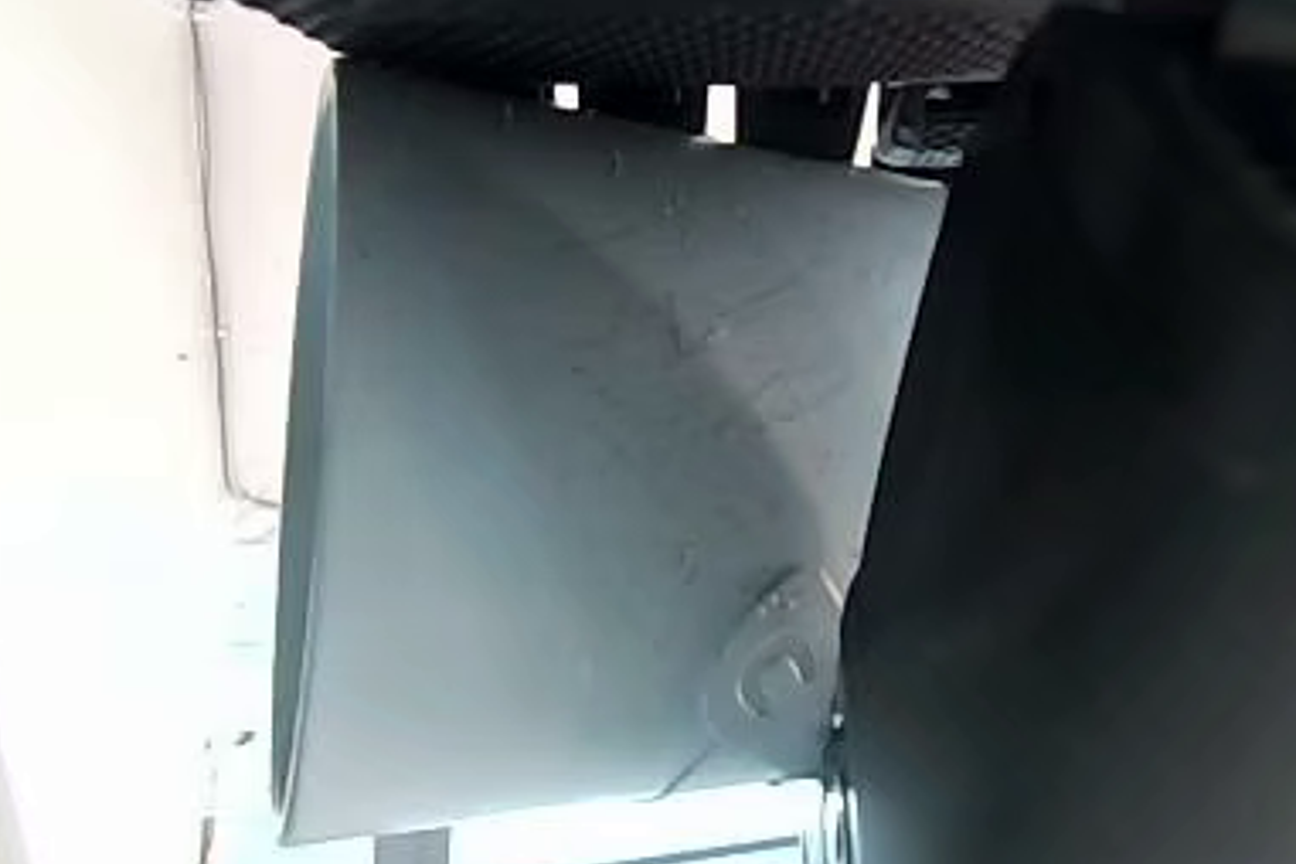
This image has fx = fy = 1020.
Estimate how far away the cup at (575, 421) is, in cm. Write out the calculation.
Real size: about 6.0 cm
Edge pixels: (494, 810), (637, 128)
Size in pixels = sqrt((637 - 494)^2 + (810 - 128)^2) = 697 px
Distance from the camera = focal length * real size / size in pixels = 1020 * 6.0 / 697 = 8.8 cm
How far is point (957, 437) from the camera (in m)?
0.060
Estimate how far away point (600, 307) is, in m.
0.085
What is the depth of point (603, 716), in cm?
8.6
